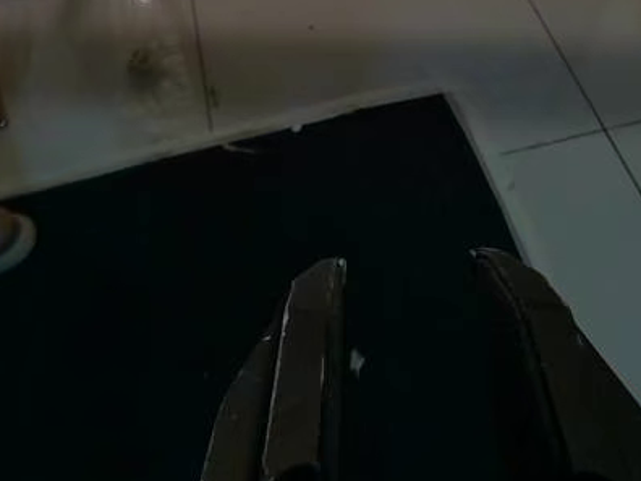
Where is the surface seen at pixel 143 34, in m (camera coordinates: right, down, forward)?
(-0.309, -0.360, 1.152)

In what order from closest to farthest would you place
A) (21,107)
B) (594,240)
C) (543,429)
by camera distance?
(543,429) < (594,240) < (21,107)

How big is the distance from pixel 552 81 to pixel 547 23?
0.134 m

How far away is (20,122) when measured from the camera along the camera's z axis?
1074 millimetres

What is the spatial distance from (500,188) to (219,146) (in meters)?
0.420

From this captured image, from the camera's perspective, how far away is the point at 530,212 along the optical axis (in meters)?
0.896

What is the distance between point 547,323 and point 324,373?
29mm

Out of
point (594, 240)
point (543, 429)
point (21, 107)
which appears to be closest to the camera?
point (543, 429)

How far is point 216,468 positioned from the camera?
0.073 metres

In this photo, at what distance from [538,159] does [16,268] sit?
2.433ft

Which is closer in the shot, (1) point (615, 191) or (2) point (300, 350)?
(2) point (300, 350)

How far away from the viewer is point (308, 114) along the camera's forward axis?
1019 mm

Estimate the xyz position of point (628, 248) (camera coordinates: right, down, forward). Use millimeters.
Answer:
(407, 11, 856)

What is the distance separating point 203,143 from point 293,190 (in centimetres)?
17.1

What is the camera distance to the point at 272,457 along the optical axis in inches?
2.78

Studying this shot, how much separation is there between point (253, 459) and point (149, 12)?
1.227 metres

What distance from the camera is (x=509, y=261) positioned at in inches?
3.96

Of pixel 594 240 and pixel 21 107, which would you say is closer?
pixel 594 240

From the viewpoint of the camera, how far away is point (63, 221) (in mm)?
964

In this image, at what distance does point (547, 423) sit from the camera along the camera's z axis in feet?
0.239

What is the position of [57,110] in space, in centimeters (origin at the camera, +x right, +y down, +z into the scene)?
(-42.2, -21.0, 108.0)

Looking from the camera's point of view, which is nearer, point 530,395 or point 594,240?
point 530,395

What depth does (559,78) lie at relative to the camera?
1.005 m
